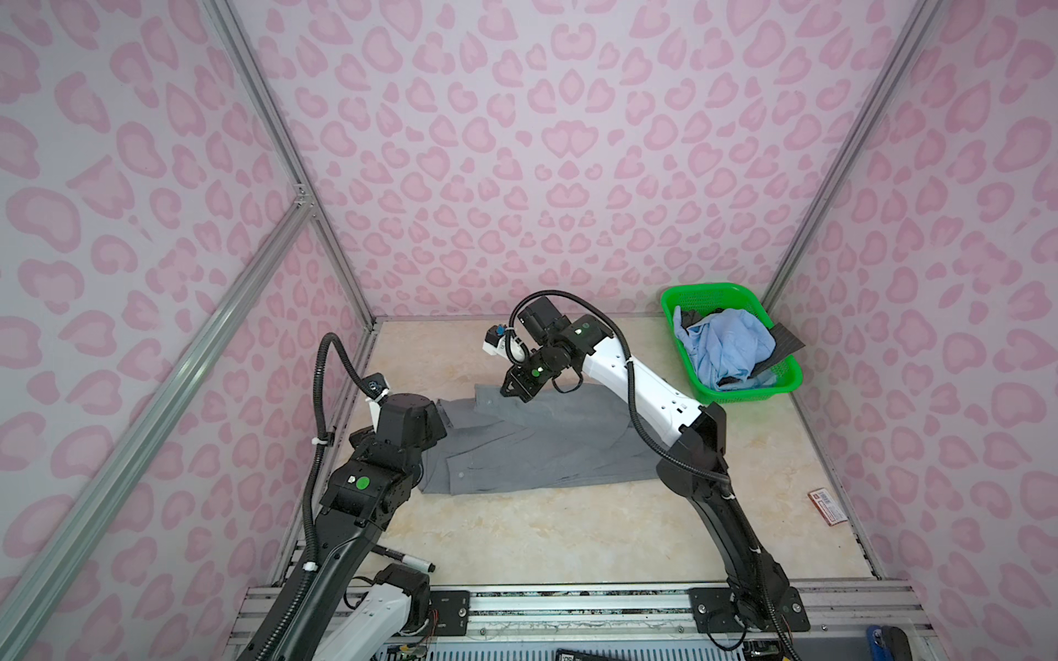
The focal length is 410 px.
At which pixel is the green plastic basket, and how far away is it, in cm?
(700, 295), 118.4 cm
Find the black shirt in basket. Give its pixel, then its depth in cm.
(786, 343), 100.9 cm
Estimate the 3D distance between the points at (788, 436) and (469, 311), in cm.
91.5
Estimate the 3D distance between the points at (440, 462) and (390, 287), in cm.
54.4
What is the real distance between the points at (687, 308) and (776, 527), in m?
0.565
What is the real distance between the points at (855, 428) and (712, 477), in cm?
52.8
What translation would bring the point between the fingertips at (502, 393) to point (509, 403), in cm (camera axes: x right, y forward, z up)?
1.3, 2.1, -2.4
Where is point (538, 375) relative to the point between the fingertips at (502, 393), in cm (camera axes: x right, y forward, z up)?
7.3, -9.4, 4.0
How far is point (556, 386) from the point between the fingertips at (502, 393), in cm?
13.3
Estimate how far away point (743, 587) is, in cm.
65.2
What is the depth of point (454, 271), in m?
1.137
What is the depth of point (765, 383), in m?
1.027
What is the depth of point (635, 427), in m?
0.536
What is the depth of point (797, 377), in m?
0.974
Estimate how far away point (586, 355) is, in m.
0.623
